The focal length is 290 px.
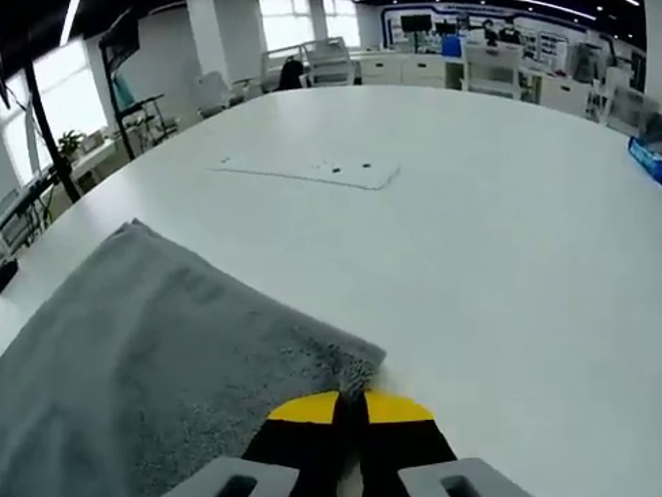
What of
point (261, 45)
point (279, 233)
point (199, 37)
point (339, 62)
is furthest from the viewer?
point (261, 45)

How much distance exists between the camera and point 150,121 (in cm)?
191.7

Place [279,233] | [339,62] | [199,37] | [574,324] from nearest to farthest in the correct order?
[574,324] < [279,233] < [339,62] < [199,37]

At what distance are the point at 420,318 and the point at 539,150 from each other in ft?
1.082

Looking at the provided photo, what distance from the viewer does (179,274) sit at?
198mm

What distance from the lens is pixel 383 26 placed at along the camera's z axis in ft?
17.253

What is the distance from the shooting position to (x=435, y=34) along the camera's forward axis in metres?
4.215

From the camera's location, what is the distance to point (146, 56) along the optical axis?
303.3cm

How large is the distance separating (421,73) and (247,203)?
7.936ft

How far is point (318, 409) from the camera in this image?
90 mm

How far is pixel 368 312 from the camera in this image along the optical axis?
15.6cm

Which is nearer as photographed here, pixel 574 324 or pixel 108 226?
pixel 574 324

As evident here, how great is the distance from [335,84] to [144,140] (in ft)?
5.897

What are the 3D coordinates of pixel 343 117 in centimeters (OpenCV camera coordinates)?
(2.0, -23.8, 48.1)

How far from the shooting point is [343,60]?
2.303 meters

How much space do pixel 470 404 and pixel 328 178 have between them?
0.795 ft

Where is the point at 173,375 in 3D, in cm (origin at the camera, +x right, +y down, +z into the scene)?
(-8.9, 6.9, 13.1)

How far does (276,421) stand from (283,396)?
0.121 ft

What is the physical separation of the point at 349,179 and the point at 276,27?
18.883 feet

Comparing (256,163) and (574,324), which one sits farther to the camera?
(256,163)

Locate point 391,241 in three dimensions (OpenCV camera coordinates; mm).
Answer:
(43, -5, 198)

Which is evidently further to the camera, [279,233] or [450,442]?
[279,233]

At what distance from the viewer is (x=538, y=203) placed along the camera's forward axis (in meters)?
0.209
